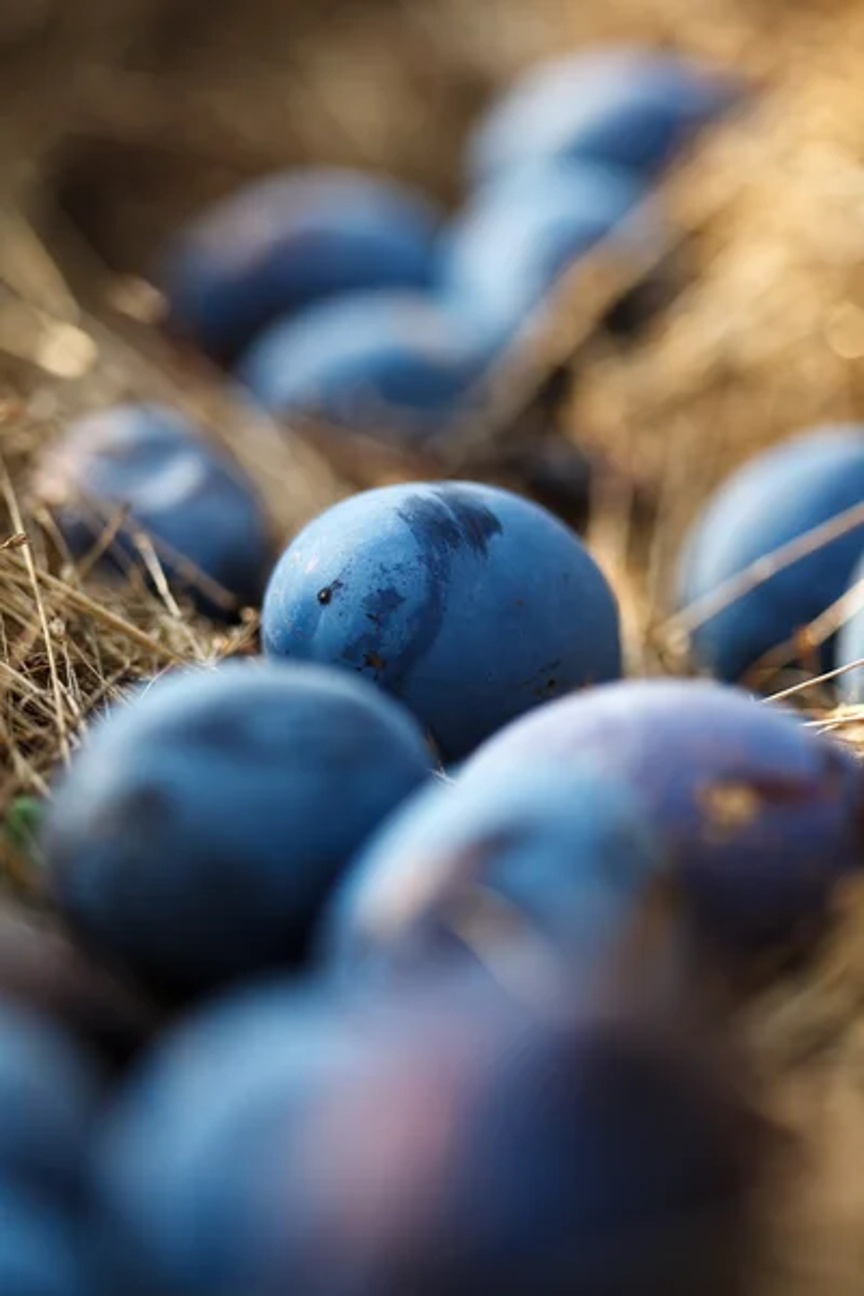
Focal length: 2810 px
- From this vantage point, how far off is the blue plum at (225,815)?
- 0.281 m.
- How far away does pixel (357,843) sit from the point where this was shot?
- Around 0.288 m.
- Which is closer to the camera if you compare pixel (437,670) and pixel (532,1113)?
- I'd say pixel (532,1113).
